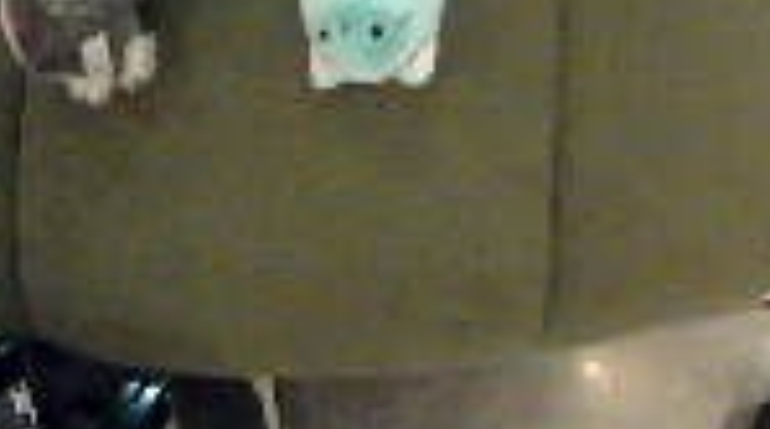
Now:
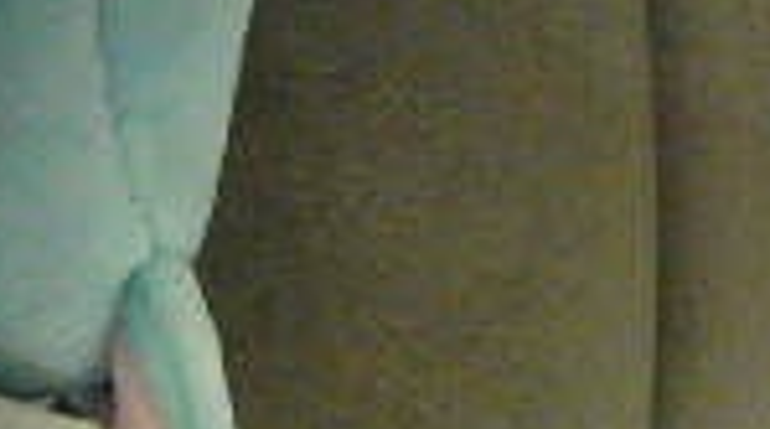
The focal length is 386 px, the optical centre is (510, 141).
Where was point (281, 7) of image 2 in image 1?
[441, 32]
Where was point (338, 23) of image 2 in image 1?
[455, 38]
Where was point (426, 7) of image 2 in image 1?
[478, 37]
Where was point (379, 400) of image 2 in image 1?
[450, 140]
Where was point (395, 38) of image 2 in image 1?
[469, 44]
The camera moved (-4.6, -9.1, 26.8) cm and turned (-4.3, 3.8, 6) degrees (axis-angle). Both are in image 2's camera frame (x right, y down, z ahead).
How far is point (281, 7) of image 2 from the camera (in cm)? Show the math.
In image 1: (441, 32)
Lens distortion: too large to triangulate
Depth by eye ≈ 8.3 cm
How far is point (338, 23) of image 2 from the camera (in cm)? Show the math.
In image 1: (455, 38)
Lens distortion: too large to triangulate
Depth by eye ≈ 9.1 cm
